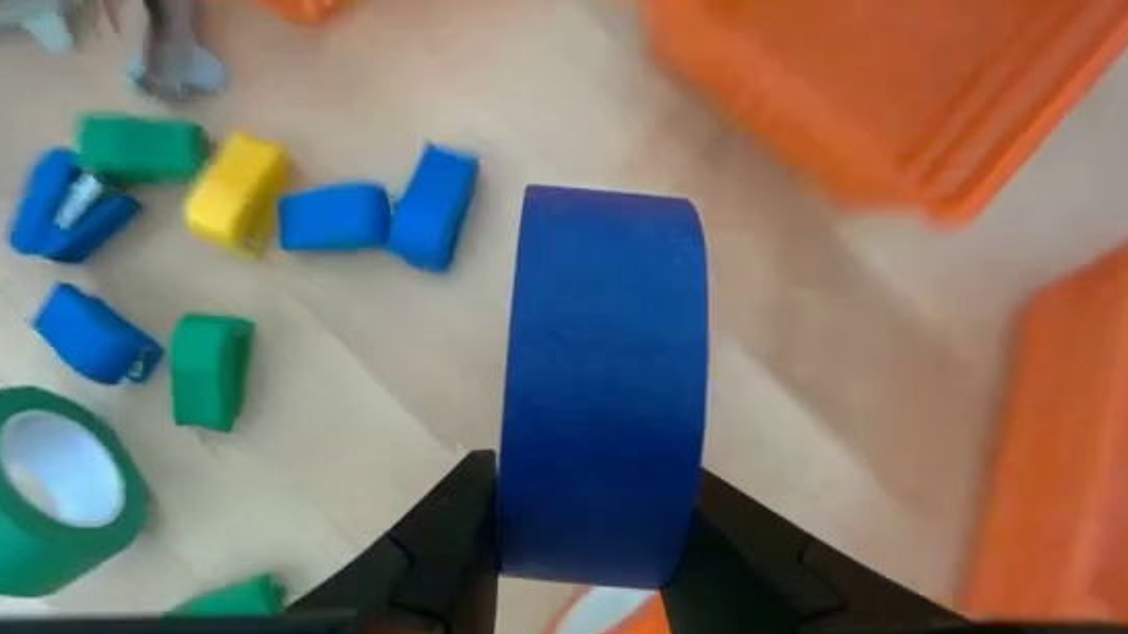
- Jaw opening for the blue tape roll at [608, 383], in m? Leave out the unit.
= 0.024
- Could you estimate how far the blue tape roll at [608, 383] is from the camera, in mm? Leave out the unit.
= 80
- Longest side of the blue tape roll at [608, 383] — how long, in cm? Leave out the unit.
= 5.4
